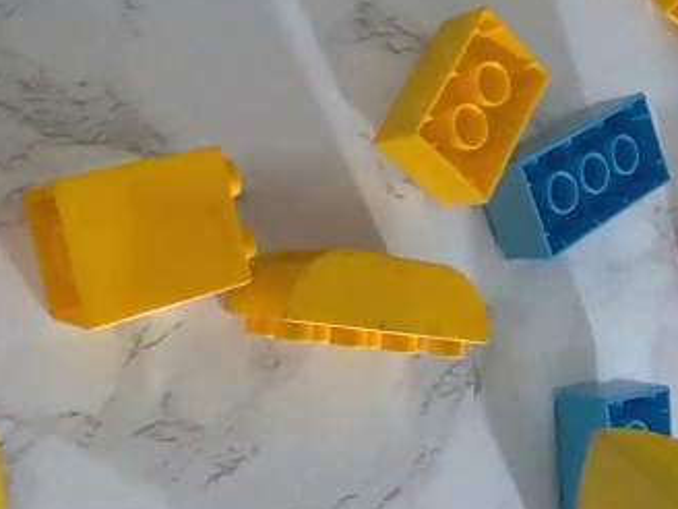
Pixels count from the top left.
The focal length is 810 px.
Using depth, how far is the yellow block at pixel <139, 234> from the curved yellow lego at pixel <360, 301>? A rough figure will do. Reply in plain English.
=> Approximately 2 inches.
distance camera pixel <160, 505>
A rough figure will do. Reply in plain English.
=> The depth is 8 inches.
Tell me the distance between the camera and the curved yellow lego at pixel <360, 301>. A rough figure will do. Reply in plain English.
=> Roughly 8 inches.
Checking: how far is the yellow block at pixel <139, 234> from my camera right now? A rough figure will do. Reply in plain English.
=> The yellow block at pixel <139, 234> sits about 7 inches away.
